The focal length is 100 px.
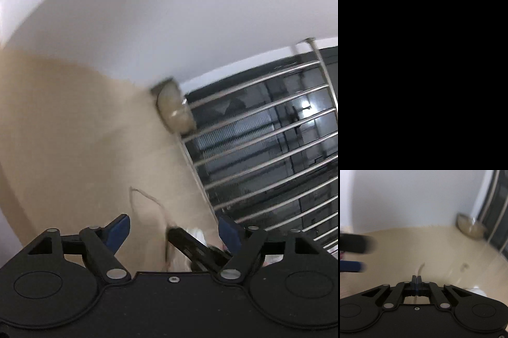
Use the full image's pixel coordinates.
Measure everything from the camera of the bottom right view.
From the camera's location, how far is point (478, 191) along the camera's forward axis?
1.873ft

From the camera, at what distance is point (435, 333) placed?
0.034m

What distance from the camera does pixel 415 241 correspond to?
1.020 ft

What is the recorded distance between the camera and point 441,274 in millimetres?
232

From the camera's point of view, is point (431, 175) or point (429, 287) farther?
point (431, 175)

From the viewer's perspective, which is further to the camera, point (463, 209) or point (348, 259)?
point (463, 209)

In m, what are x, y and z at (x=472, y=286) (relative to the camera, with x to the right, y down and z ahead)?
(0.133, 0.087, 0.226)

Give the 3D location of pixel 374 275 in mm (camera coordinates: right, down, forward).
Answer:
(-105, 47, 182)

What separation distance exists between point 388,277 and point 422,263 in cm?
9.3

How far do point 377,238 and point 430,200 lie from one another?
0.302 metres

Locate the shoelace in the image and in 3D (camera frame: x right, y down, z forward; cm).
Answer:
[420,268], at (-0.9, 3.5, 23.1)

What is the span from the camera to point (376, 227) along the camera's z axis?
0.336 metres

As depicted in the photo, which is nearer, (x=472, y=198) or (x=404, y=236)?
(x=404, y=236)

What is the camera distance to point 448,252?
1.030 ft

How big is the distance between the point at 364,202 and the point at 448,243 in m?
0.344

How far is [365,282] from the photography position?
0.165m

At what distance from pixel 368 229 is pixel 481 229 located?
0.608 metres

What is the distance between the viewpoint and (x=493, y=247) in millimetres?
498
